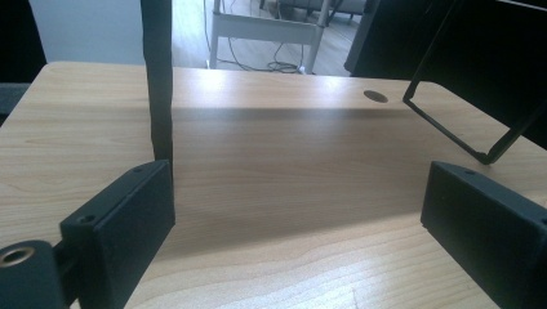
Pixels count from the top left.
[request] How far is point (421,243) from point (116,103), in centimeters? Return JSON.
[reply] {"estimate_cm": 38.8}
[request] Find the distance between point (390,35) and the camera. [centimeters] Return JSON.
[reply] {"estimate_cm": 158.8}
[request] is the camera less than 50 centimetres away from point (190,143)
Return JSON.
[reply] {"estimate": true}
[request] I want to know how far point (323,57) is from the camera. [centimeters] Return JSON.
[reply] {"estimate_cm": 268.4}
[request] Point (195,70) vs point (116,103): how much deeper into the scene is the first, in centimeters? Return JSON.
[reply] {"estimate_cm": 13.1}
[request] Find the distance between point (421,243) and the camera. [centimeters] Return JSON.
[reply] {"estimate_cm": 27.5}
